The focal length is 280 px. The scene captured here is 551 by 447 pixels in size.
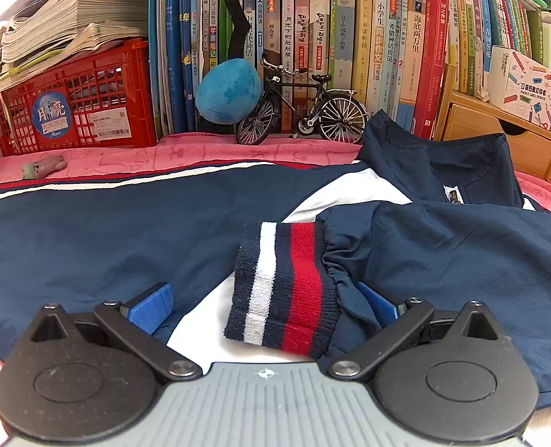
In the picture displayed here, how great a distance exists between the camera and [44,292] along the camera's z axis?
0.406 ft

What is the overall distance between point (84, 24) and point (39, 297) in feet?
0.871

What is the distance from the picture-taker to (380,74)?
0.300 m

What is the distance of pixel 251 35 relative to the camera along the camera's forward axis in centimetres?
26.6

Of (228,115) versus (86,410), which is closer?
(86,410)

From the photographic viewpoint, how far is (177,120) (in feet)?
1.027

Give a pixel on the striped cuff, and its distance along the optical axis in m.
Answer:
[286,283], 0.119 m

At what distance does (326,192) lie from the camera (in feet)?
0.623

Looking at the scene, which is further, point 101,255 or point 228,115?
point 228,115

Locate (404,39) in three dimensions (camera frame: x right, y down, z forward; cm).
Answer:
(16.2, -22.6, 26.2)

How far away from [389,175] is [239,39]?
0.689ft

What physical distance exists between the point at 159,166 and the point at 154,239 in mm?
131

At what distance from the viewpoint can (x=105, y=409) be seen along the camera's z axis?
0.129ft

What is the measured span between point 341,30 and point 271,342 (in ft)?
1.119

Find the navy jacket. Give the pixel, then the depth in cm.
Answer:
[80,239], 16.2 cm

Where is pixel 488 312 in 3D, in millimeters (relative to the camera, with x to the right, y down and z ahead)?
(79, 33, 77)

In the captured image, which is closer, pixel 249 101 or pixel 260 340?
pixel 260 340

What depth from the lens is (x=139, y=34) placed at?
9.29 inches

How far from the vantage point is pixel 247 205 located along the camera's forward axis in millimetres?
181
